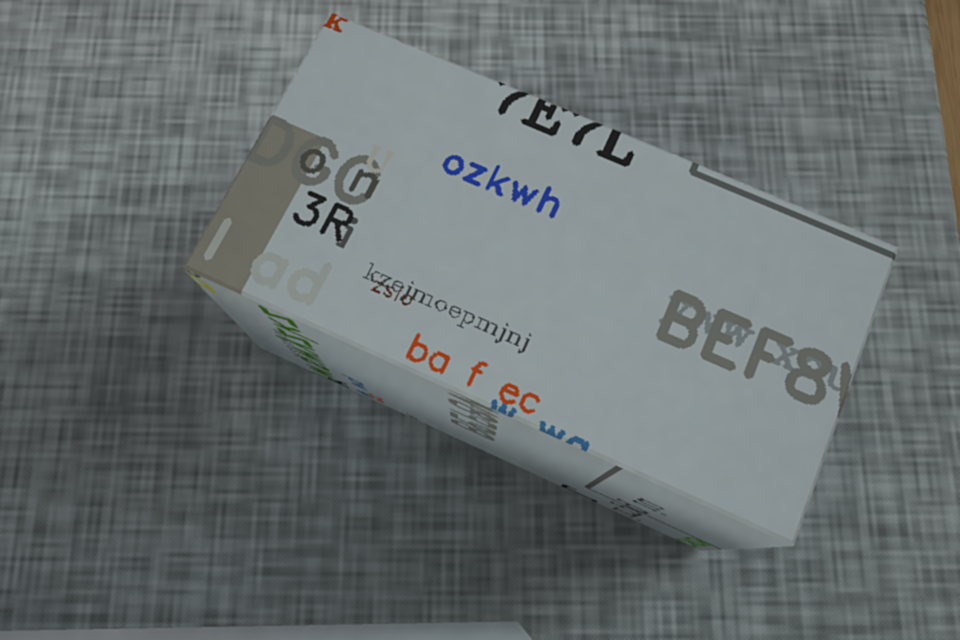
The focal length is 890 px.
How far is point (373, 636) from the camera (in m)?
0.20
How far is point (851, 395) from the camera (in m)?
0.26
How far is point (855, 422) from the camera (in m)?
0.26
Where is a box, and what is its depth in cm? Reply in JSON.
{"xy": [546, 289], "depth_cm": 18.9}
